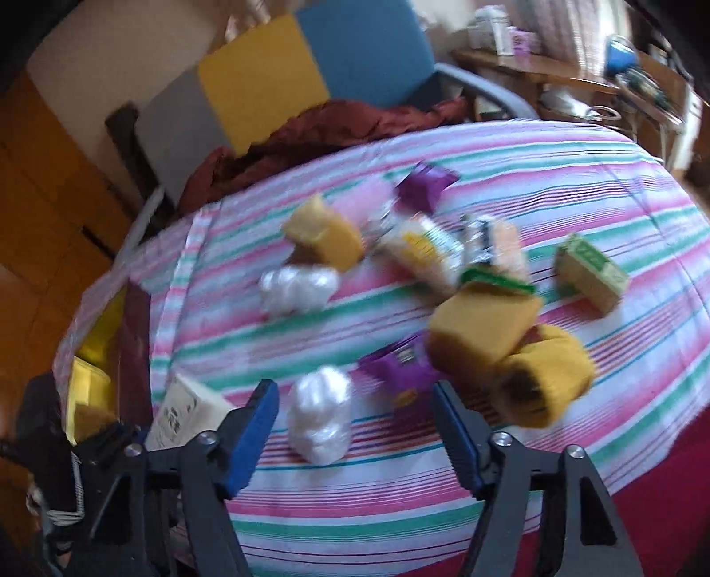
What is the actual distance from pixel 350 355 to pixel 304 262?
11.9cm

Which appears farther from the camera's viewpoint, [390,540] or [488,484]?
[390,540]

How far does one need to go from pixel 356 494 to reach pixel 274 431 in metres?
0.082

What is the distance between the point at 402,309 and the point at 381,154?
0.854 feet

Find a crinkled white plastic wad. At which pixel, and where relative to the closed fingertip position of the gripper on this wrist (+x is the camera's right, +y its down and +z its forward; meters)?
(320, 415), offset (-0.023, 0.032, 0.040)

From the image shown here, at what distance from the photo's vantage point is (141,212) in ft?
2.518

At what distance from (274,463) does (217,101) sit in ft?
3.340

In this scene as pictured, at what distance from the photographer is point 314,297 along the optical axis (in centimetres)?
23.2

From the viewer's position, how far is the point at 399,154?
1.116 ft

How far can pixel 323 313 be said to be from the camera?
0.244m

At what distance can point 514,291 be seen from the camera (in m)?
0.160

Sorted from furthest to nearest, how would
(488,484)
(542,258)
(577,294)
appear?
(542,258), (577,294), (488,484)

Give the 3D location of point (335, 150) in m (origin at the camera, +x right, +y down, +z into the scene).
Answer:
(-0.031, -0.282, 0.420)

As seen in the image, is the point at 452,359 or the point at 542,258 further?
the point at 542,258

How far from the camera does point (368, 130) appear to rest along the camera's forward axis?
1.475 ft

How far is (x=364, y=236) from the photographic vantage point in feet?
0.873

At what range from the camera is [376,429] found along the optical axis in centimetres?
17.9

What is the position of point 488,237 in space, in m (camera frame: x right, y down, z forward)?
(0.105, -0.057, 0.189)
